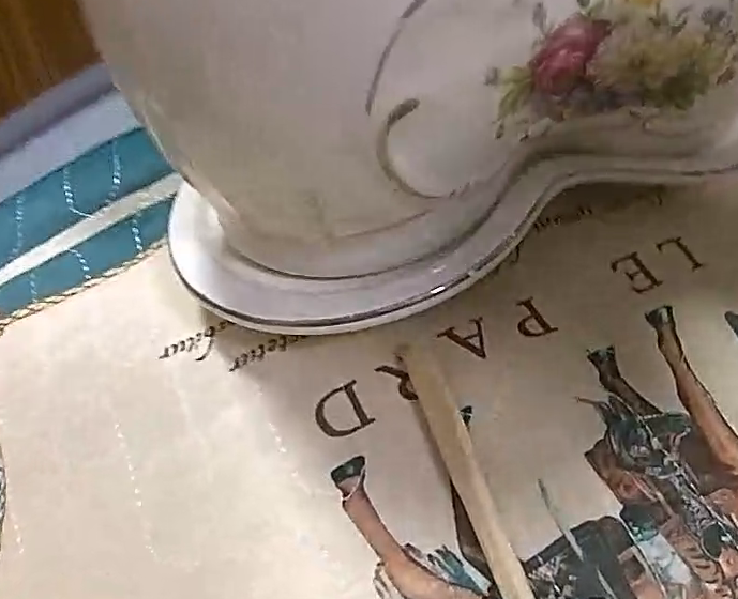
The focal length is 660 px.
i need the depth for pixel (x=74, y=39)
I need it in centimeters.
130.4 centimeters
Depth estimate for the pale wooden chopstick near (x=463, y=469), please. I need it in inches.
5.3 inches
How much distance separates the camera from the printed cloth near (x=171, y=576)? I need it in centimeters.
13.2 centimeters
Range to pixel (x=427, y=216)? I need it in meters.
0.142 meters
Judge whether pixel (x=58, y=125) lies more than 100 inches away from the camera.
nope
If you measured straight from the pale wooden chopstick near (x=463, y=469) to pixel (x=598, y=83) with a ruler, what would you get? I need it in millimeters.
91 millimeters
